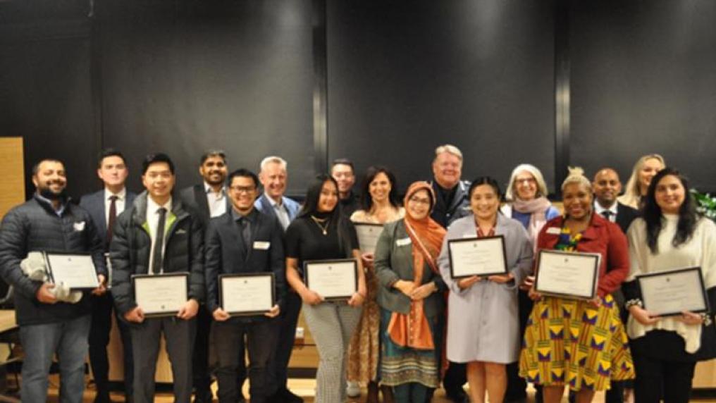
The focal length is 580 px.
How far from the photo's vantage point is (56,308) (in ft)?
11.1

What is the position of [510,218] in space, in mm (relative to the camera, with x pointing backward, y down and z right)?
(-3451, 103, 911)

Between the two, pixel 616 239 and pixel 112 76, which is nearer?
pixel 616 239

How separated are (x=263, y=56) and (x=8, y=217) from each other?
270cm

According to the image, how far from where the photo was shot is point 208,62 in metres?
5.39

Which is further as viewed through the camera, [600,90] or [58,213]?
[600,90]

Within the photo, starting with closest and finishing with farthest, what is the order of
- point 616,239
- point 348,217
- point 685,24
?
point 616,239, point 348,217, point 685,24

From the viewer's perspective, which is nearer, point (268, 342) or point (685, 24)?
point (268, 342)

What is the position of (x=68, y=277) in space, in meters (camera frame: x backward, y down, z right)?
(-3.31, 0.44, -1.66)

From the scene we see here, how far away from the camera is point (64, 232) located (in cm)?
345

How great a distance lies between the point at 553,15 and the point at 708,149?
1813 millimetres

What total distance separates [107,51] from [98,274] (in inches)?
111

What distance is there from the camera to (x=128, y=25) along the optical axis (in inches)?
215

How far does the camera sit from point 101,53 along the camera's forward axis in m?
5.48

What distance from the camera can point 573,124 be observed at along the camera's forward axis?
5.16 m

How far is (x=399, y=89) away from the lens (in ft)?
17.3

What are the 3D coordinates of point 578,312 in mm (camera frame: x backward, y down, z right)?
(-3088, 593, 1180)

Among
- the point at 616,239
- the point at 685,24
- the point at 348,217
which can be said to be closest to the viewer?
the point at 616,239

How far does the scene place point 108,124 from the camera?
5527mm

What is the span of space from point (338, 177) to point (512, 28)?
234 cm

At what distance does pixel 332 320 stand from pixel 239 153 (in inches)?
97.9

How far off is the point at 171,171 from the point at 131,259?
56 cm

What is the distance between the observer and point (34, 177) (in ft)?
11.5
